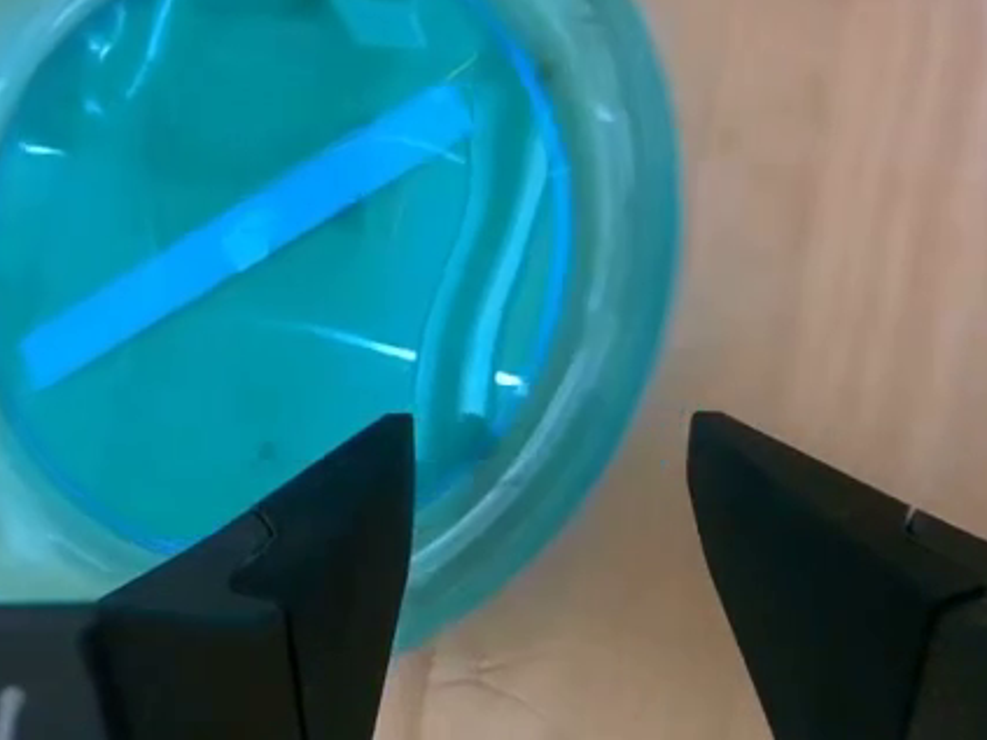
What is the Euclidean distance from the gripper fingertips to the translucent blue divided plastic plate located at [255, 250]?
65 millimetres
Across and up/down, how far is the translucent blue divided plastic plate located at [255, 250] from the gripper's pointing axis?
left 50 millimetres / up 22 millimetres
